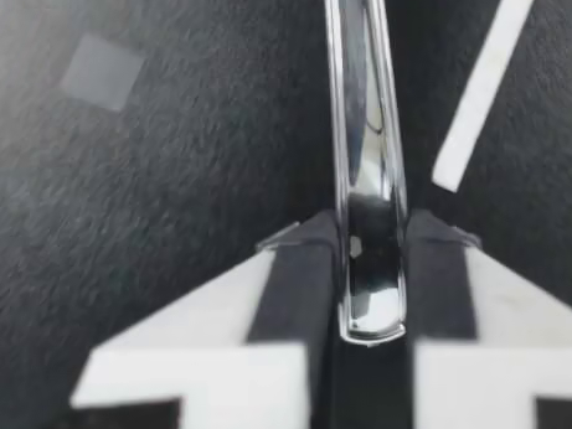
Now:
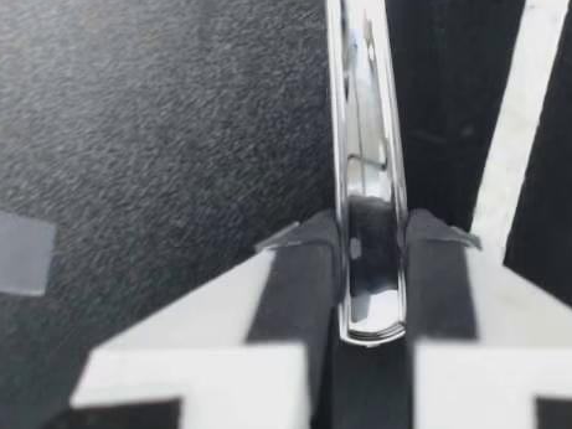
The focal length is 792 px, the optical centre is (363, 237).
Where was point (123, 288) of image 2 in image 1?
[193, 110]
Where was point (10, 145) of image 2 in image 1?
out of view
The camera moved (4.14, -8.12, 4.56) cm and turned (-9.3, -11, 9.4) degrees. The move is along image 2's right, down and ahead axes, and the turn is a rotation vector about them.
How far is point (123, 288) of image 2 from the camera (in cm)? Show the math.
Same point in image 1: (193, 110)
Lens distortion: small
Without the rotation = (193, 110) rotated by (9.3, 11, -9.4) degrees = (315, -3)
Parallax in y = -3 − 288 = -291 px
Pixels from centre = -3 − 237 = -240 px
Depth = (focal length × move down − pixels from centre × move ahead) / parallax = (792 × (-8.12) − (-240) × 4.56) / (-291) = (-6431.04 − (-1094.4)) / (-291) = -5336.64 / (-291) = 18.3 cm
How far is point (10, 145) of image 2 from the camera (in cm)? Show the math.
Same point in image 1: out of view, so can't triangulate
Depth by eye ≈ 18.0 cm
